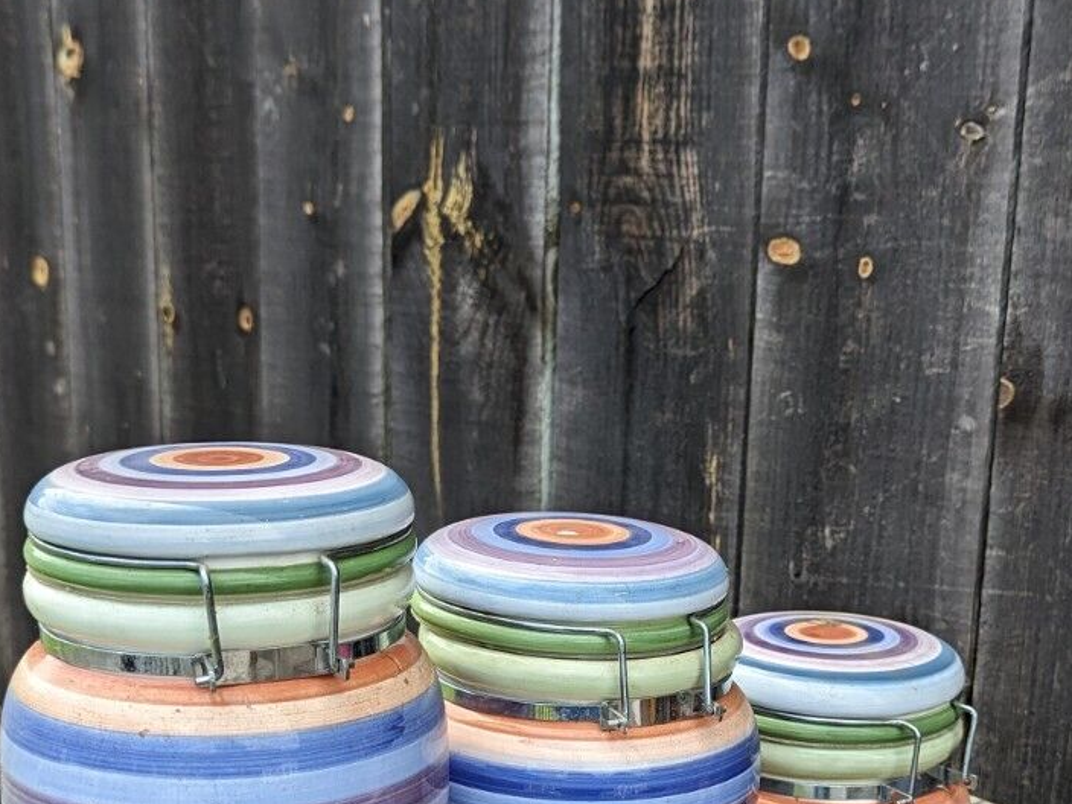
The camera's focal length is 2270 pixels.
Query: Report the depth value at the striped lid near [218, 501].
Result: The camera sees the striped lid near [218, 501] at a depth of 70.4cm.
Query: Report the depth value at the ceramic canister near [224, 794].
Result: The camera sees the ceramic canister near [224, 794] at a depth of 69.5cm.
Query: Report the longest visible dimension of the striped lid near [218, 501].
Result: The real-world length of the striped lid near [218, 501] comes to approximately 12.1cm.
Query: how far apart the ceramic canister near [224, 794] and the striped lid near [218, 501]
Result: The ceramic canister near [224, 794] and the striped lid near [218, 501] are 9.0cm apart.
